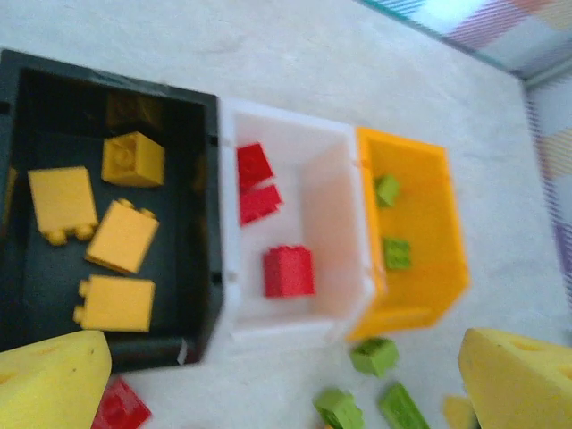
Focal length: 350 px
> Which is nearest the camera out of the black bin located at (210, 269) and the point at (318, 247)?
the black bin located at (210, 269)
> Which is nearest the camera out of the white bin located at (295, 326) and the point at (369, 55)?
the white bin located at (295, 326)
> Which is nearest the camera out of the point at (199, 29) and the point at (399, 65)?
the point at (199, 29)
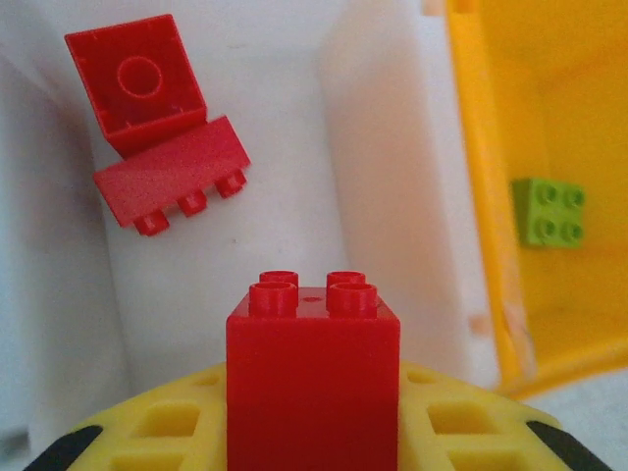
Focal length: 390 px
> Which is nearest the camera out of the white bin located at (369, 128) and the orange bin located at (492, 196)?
the orange bin
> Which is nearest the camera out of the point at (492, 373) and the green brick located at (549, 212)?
the point at (492, 373)
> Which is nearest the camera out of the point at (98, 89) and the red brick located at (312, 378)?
the red brick located at (312, 378)
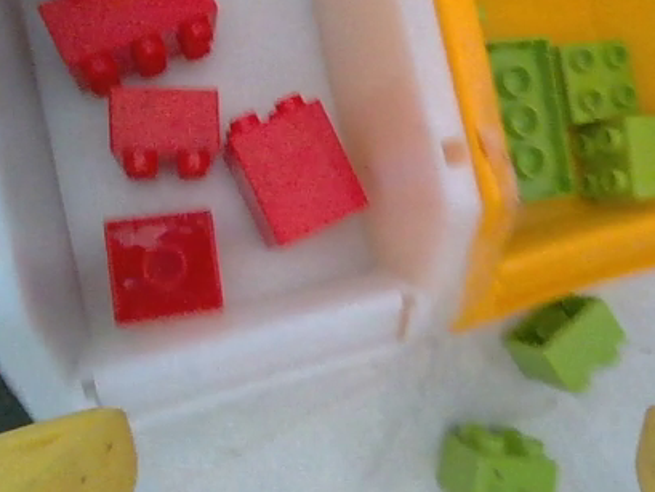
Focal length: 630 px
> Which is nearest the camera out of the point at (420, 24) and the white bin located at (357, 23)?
the point at (420, 24)
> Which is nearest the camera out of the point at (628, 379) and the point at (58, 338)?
the point at (58, 338)
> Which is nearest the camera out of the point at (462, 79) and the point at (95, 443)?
the point at (95, 443)
